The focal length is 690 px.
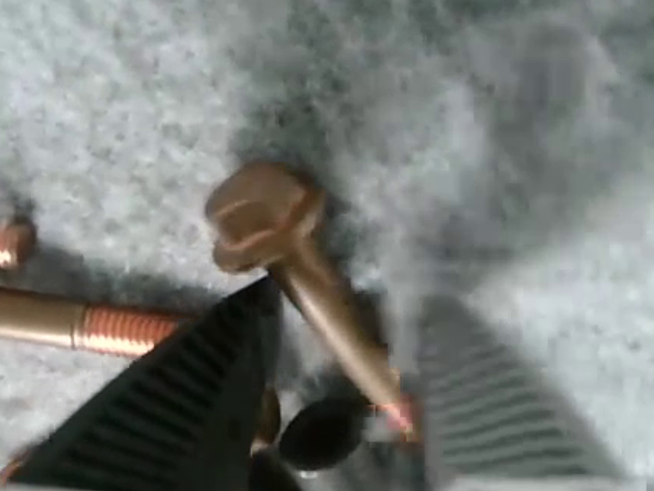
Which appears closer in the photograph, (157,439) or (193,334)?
(157,439)

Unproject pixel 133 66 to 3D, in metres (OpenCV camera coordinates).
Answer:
(-0.032, -0.030, 0.113)

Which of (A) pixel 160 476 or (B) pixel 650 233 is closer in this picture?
(A) pixel 160 476

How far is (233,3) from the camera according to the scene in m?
0.106

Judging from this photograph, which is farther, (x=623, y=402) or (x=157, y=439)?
(x=623, y=402)

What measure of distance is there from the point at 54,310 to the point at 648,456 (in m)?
0.119

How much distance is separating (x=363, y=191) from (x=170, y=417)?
0.049 metres

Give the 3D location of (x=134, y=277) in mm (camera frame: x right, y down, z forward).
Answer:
(-38, 6, 136)

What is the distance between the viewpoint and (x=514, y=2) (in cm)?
10.0

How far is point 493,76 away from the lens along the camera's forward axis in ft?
0.348

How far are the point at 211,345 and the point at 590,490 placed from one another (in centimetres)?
5.9

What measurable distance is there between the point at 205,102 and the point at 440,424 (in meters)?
0.063

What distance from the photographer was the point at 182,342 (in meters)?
0.111

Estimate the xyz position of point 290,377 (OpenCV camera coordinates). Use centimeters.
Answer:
(-0.7, 2.6, 14.0)

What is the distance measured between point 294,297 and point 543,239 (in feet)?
0.145

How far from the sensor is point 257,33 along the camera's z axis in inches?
4.23

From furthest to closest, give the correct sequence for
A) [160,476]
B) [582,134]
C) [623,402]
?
[623,402] > [582,134] > [160,476]

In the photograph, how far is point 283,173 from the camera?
0.118 m

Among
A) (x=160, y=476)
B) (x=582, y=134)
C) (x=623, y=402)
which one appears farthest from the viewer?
(x=623, y=402)

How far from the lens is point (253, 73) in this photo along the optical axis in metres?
0.111

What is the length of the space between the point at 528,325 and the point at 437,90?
0.048 metres

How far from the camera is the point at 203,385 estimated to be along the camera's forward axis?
104mm

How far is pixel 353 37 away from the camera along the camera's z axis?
0.348 ft
